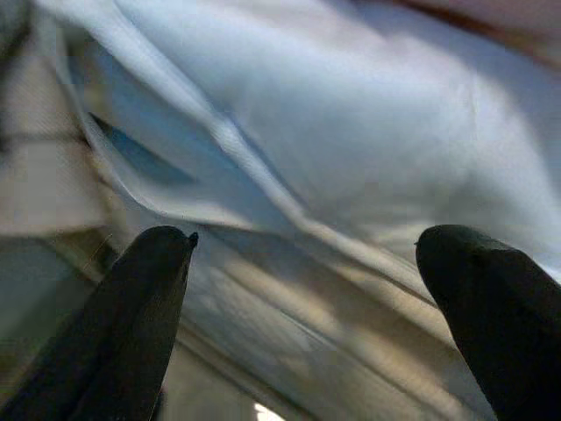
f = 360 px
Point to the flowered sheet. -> I can't answer that: there isn't a flowered sheet in the photo.
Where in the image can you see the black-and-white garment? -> This photo doesn't show any black-and-white garment.
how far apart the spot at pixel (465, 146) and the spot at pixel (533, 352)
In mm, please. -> Around 55 mm, point to point.
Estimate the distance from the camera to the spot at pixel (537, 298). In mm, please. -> The camera is 64 mm from the spot at pixel (537, 298).
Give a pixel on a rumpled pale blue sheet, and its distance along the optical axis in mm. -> (333, 115), 97 mm
